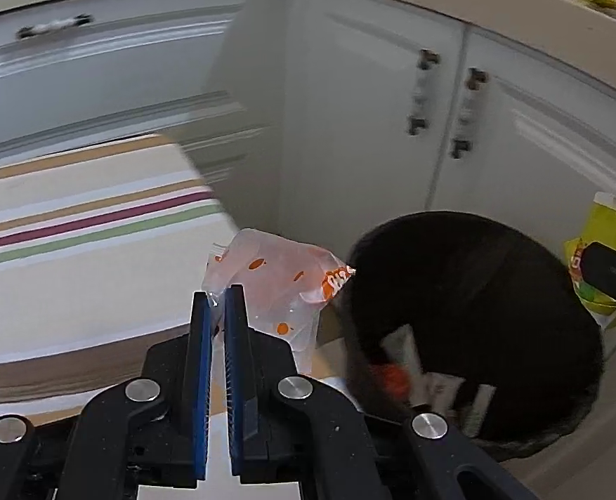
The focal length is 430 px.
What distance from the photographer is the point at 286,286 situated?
0.515 feet

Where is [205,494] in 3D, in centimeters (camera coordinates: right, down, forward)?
(-4.0, 11.1, 16.8)

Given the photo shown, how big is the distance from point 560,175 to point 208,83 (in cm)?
60.3

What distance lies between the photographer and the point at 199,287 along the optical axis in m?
0.261

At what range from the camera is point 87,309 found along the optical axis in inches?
9.24

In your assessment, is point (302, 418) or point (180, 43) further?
point (180, 43)

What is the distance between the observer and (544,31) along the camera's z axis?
1.123 feet

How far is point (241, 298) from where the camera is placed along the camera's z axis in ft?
0.403

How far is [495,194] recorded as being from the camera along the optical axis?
1.673ft

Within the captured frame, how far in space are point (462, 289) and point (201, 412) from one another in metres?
0.459

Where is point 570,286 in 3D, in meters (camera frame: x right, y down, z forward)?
(0.285, 0.047, 0.400)

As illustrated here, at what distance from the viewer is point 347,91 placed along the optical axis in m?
0.676

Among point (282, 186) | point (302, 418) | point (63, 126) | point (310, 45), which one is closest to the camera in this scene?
point (302, 418)

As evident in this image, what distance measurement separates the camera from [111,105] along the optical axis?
647mm

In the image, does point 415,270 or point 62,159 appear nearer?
point 62,159

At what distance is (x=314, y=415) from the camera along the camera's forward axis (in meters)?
0.077

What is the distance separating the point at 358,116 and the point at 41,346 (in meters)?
0.589

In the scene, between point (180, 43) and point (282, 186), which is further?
point (282, 186)

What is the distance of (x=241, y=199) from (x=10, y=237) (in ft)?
2.286

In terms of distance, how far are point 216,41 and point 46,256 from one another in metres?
0.565

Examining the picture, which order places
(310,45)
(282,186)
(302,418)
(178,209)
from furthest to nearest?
(282,186)
(310,45)
(178,209)
(302,418)

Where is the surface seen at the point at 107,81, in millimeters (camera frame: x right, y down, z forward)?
(-324, -277, 616)

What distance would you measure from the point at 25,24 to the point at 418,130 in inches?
23.69
